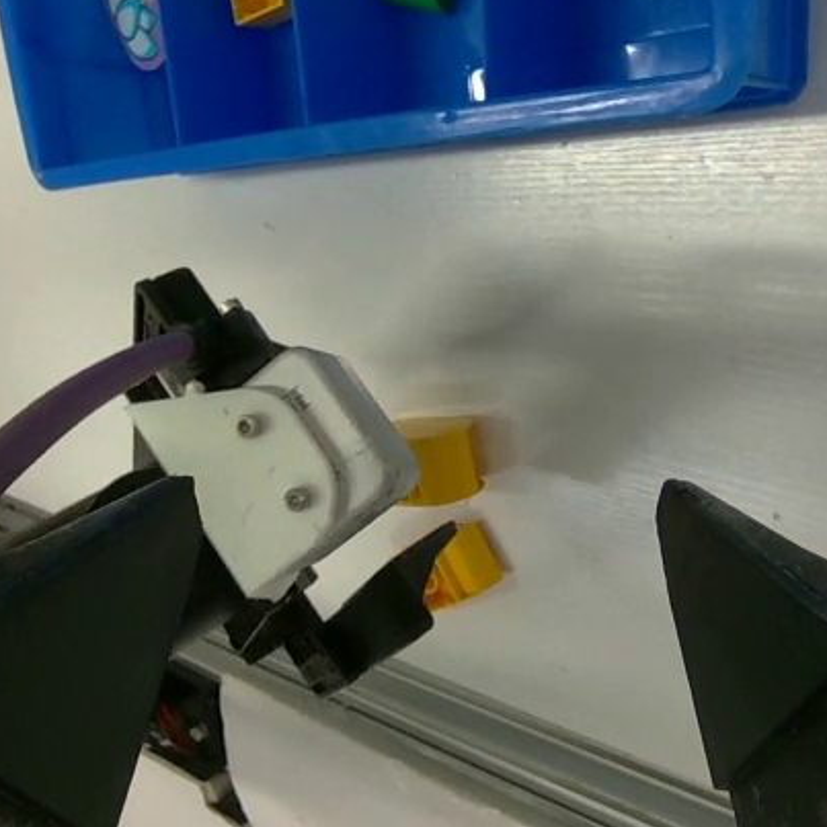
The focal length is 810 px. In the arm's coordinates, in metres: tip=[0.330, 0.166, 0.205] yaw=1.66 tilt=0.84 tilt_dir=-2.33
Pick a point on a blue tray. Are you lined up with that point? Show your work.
Blue tray: at (559, 40)
Spot straight below the gripper: (750, 335)
Error right in the picture ≈ -0.070 m
Error up in the picture ≈ 0.103 m
Picture right, in the arm's axes = (cos(yaw), sin(yaw)) = (cos(1.66), sin(1.66)) = (-0.089, 0.996)
Picture up, in the arm's axes = (-sin(yaw), cos(yaw)) = (-0.996, -0.089)
Move = error right × picture right + error up × picture up = -0.070 × (-0.089, 0.996) + 0.103 × (-0.996, -0.089) = (-0.096, -0.079) m
New position = tip + move = (0.330, 0.166) + (-0.096, -0.079) = (0.234, 0.087) m
Distance to move = √((-0.096)² + (-0.079)²) = 0.124 m
Lined up (within 0.02 m)? 0.124 ≥ 0.02, so no
